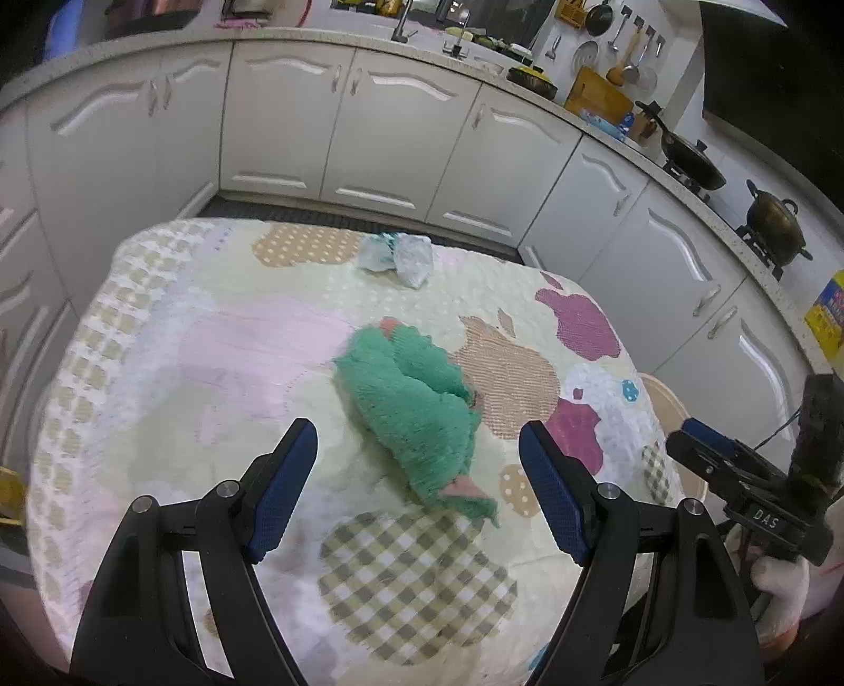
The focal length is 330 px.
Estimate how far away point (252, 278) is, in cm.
24.9
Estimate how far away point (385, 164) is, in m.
1.120
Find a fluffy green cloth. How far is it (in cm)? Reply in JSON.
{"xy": [411, 396], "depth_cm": 17.7}
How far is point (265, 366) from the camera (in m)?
0.205
